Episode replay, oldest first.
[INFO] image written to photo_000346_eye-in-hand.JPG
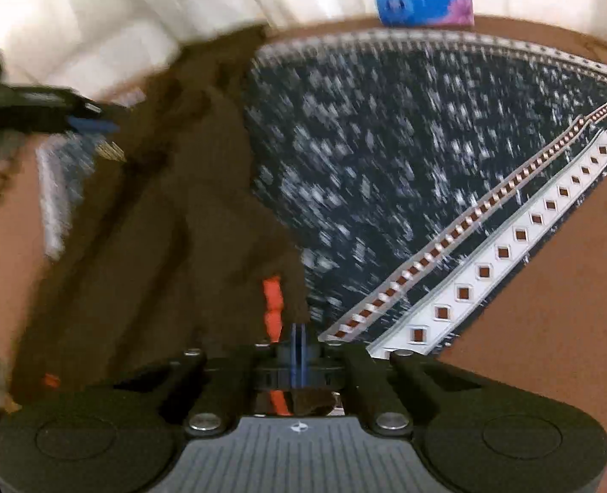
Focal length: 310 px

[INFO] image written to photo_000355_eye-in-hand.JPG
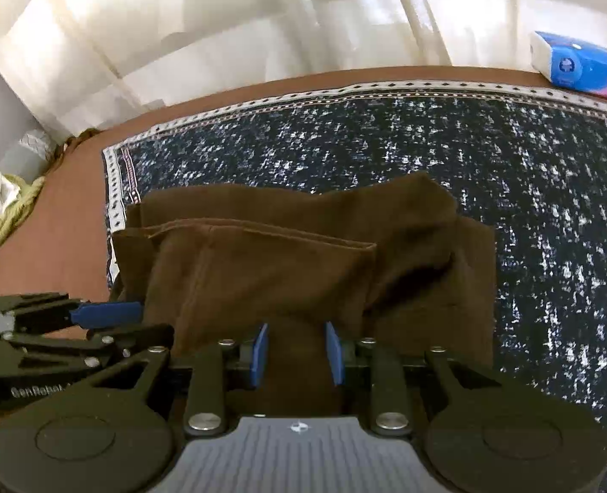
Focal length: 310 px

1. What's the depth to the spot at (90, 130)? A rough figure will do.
73 cm
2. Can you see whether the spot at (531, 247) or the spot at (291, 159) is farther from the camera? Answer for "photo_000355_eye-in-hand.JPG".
The spot at (291, 159)
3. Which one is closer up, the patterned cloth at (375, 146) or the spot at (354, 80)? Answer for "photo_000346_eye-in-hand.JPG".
The patterned cloth at (375, 146)
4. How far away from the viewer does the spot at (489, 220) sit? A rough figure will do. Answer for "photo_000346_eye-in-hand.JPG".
19 cm
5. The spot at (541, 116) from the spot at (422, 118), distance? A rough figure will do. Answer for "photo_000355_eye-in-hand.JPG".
14 cm
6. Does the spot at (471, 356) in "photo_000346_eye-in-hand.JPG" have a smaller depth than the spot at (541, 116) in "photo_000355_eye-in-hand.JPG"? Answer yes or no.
Yes
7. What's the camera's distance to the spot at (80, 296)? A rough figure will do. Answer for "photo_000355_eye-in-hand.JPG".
29 cm
